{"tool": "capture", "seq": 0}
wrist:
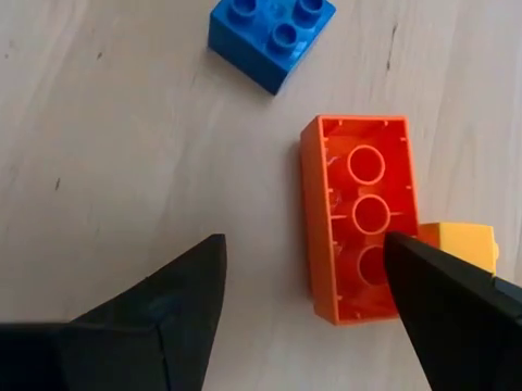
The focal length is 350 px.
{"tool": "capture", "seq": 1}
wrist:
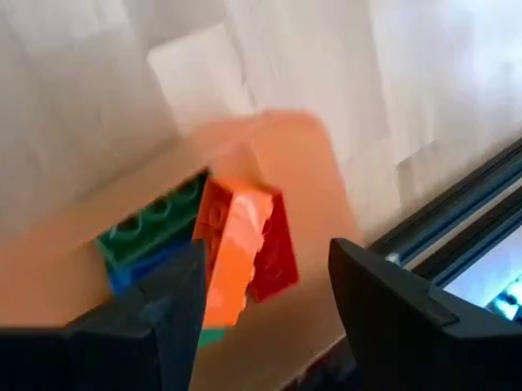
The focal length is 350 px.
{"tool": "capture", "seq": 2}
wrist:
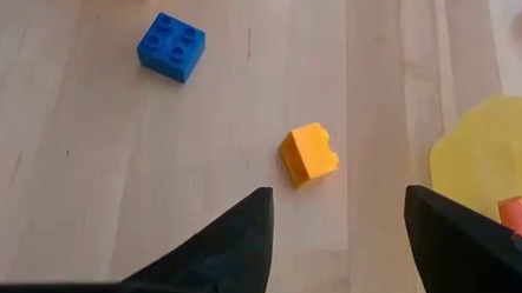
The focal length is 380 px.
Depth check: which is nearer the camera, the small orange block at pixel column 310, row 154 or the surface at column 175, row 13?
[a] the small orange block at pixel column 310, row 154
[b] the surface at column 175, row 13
[a] the small orange block at pixel column 310, row 154
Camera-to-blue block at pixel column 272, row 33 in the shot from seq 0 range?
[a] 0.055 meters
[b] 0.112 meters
[b] 0.112 meters
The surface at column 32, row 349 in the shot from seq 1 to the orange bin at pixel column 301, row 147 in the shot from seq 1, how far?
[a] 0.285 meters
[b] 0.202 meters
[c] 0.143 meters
[b] 0.202 meters
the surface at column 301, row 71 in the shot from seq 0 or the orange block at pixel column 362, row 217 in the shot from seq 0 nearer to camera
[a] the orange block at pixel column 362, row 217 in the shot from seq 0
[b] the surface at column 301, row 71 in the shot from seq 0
[a] the orange block at pixel column 362, row 217 in the shot from seq 0
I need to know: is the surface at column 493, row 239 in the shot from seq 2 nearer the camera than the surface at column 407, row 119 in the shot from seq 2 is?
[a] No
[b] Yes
[b] Yes
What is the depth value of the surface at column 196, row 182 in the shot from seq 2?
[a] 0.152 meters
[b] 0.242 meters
[b] 0.242 meters
